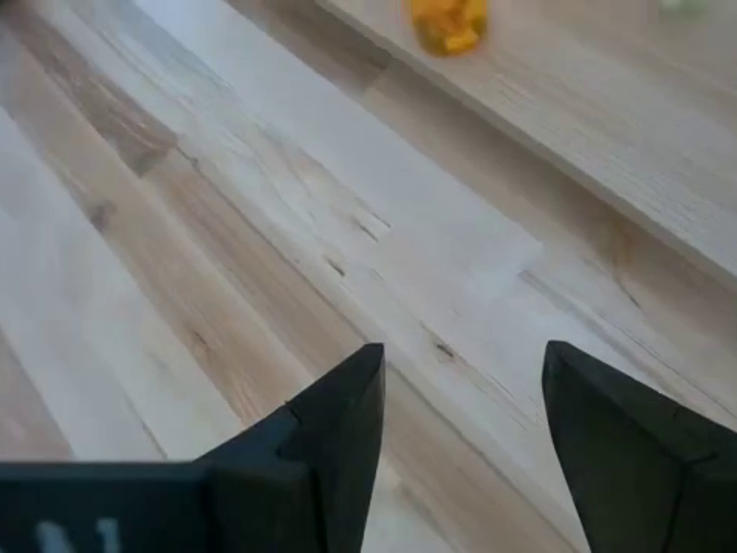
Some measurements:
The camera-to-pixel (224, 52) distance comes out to thirty-six centimetres.
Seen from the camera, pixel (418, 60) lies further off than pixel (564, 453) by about sixteen centimetres.
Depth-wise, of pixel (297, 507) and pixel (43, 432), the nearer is pixel (297, 507).
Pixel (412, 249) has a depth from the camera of twenty-seven centimetres.
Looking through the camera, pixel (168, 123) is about thirty-six centimetres away.
